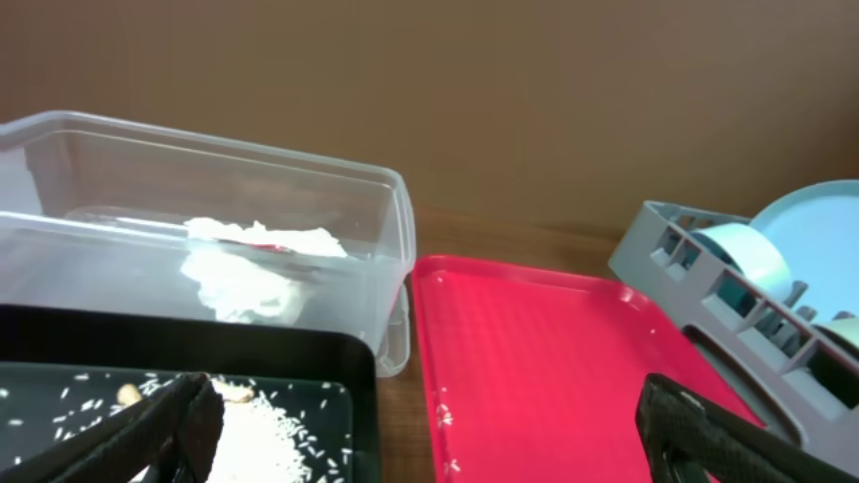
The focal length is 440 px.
how far in front of the tool tip is the red tray seen at <544, 341>, along the approach
(1) 42.2 inches (2) 21.1 inches (3) 10.6 inches

(3)

If you want to line up with the red tray seen at <544, 341>, is it a left or a right move?
(1) right (2) left

(1)

